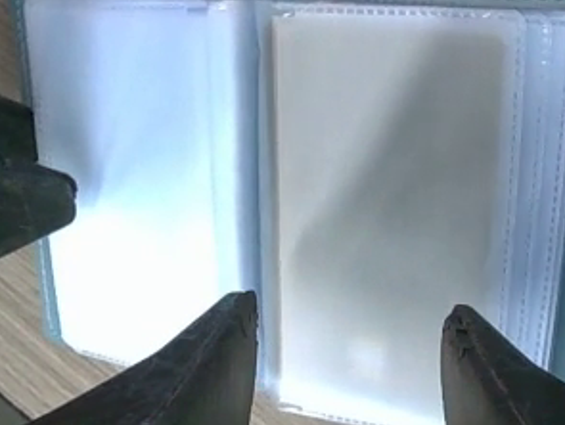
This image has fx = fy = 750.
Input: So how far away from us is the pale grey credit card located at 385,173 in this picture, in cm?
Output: 15.7 centimeters.
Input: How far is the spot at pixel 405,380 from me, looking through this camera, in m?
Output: 0.171 meters.
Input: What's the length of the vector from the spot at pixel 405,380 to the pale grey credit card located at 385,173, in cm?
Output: 4.9 centimeters.
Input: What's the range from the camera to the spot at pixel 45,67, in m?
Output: 0.193 meters.
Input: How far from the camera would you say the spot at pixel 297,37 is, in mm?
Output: 158 millimeters.
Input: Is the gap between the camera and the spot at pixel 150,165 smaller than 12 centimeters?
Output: No.
